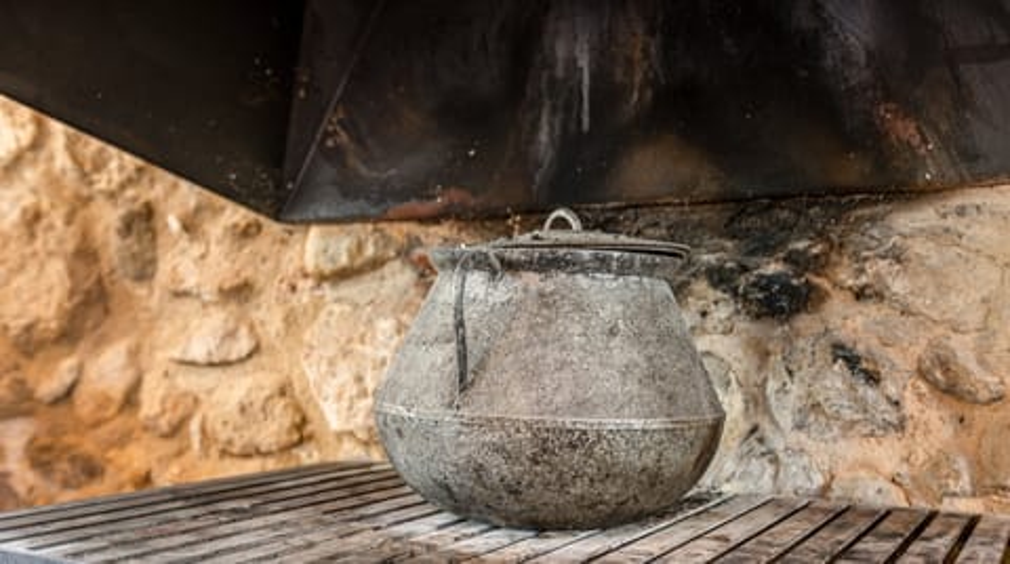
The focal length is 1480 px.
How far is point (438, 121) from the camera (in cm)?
197.6
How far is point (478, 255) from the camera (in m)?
1.544
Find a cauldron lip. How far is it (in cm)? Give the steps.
Position in the image: (558, 262)
Edges: (428, 255), (687, 264)
Size in pixels = √((687 - 428)² + (264 - 255)²) = 259 px
True size ≈ 26.8 cm
Depth = focal length × true size / size in pixels = 1480 × 26.8 / 259 = 153.1 cm
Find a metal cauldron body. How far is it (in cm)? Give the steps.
Position in the image: (548, 388)
Edges: (388, 379), (716, 400)
Size in pixels = √((716 - 388)² + (400 - 379)²) = 329 px
True size ≈ 33.4 cm
Depth = focal length × true size / size in pixels = 1480 × 33.4 / 329 = 150.2 cm
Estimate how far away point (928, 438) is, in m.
1.696
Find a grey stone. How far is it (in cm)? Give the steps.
Position in the image: (832, 392)
Edges: (773, 371), (903, 417)
Size in pixels = √((903 - 773)² + (417 - 371)²) = 138 px
True size ≈ 16.4 cm
Depth = focal length × true size / size in pixels = 1480 × 16.4 / 138 = 175.9 cm
